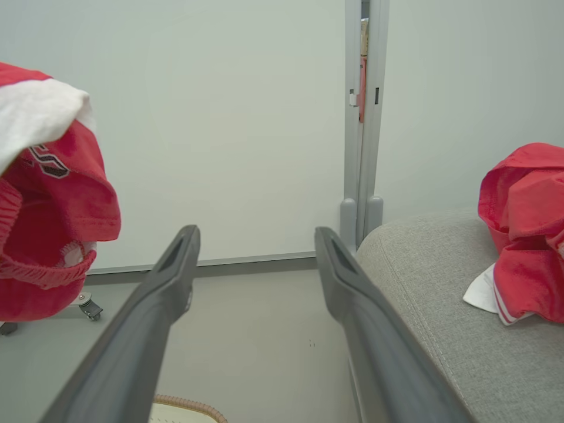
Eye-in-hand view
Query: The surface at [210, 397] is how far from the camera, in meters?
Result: 0.556 m.
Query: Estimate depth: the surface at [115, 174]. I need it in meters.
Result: 0.692 m.
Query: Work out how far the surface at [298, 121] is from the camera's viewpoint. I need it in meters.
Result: 0.669 m.
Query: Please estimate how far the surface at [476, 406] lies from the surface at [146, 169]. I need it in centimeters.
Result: 72.0 cm.
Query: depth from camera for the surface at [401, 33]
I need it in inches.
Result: 23.6 in.
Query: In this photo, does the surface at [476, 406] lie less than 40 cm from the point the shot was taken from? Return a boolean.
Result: True
